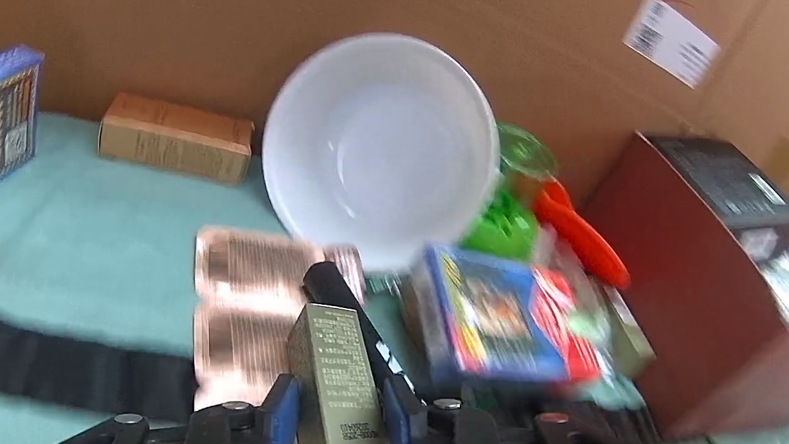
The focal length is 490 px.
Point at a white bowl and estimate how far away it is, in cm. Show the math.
Pixel: (380, 148)
Edges: (337, 243), (432, 45)
Size in the image = √((432 - 337)² + (243 - 45)²) = 220 px
True size ≈ 10.9 cm
Depth = focal length × true size / size in the image = 490 × 10.9 / 220 = 24.3 cm
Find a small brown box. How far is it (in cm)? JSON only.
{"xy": [145, 130], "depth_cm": 22.5}
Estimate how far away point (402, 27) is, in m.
0.234
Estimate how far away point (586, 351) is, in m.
0.214
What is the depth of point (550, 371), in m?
0.196
